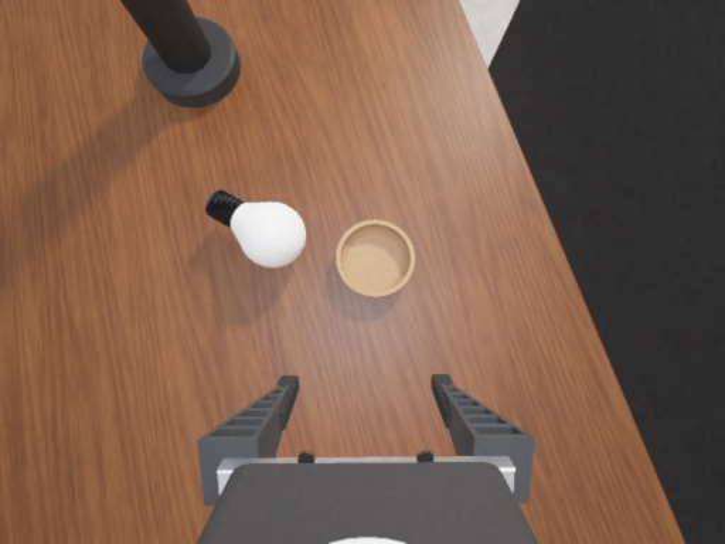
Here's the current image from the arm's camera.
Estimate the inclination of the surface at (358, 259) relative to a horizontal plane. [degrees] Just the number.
0
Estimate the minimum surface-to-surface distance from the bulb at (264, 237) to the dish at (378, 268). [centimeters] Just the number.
2.8
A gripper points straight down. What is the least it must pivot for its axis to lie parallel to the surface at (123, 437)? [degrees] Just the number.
90
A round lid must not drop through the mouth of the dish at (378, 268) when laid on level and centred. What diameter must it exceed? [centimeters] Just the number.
6.0
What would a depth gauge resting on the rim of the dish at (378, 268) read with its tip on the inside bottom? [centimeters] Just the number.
1.3
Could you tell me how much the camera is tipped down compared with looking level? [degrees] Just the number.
78
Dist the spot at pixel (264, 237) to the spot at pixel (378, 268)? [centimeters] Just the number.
10.3
